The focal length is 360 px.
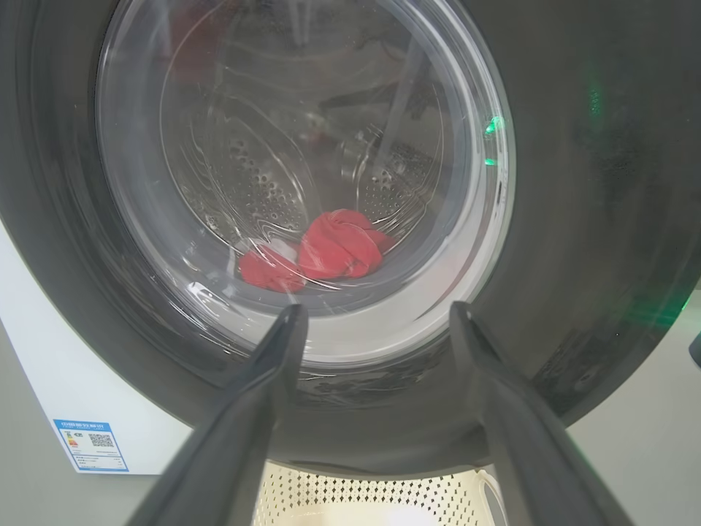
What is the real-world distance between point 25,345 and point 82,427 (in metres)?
0.133

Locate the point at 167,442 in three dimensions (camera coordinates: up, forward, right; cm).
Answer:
(-23.6, 47.0, -23.9)

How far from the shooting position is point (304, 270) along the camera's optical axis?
0.420 meters

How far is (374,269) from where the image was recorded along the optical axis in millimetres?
406

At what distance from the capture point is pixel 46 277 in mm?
313

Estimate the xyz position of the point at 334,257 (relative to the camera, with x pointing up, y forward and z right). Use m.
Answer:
(0.006, 0.419, -0.018)

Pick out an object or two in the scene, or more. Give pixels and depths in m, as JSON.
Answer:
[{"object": "washing machine", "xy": [42, 365], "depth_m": 0.402}, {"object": "small blue label", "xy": [90, 443], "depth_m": 0.468}]

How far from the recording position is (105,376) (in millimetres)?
411

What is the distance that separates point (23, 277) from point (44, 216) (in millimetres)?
101

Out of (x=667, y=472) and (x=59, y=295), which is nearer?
(x=59, y=295)

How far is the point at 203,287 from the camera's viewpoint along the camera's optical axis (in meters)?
0.373

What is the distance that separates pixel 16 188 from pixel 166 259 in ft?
0.398

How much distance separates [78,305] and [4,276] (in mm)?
93

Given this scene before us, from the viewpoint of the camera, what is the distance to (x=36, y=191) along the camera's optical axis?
11.20 inches

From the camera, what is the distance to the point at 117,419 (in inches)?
17.55

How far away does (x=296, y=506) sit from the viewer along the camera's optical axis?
0.486 metres

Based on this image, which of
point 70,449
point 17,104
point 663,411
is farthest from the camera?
point 663,411

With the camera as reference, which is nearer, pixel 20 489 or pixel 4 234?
pixel 4 234
